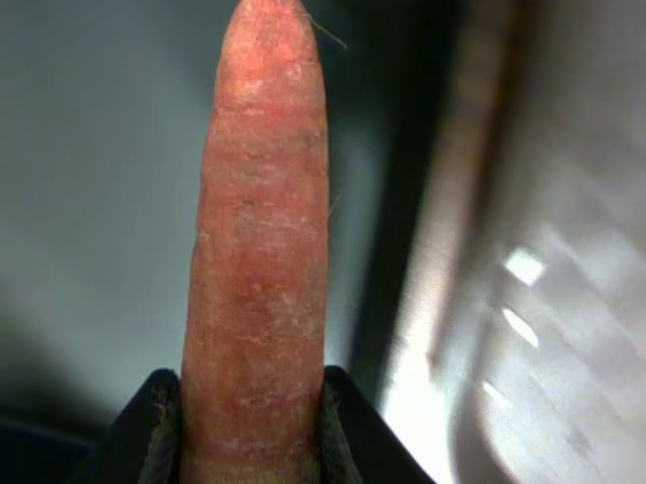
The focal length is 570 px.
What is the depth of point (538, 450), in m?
0.156
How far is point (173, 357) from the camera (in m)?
0.170
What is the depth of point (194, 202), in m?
0.158
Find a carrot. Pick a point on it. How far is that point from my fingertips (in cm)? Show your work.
Where the fingertips would meet: at (234, 400), depth ~ 9.5 cm
Carrot: at (253, 369), depth ~ 7.2 cm
Ahead = object depth - fingertip depth = 7.2 - 9.5 = -2.3 cm
Right of the fingertips ~ 0.3 cm
Down from the fingertips ~ -1.2 cm
Straight-line distance = sqrt(ahead**2 + right**2 + down**2) = sqrt((-2.3)**2 + 0.3**2 + (-1.2)**2) = 2.6 cm
